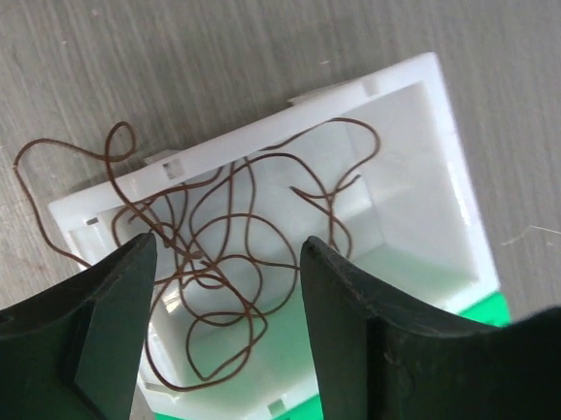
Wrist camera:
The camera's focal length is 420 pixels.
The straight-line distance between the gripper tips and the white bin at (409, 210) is 128 millimetres.
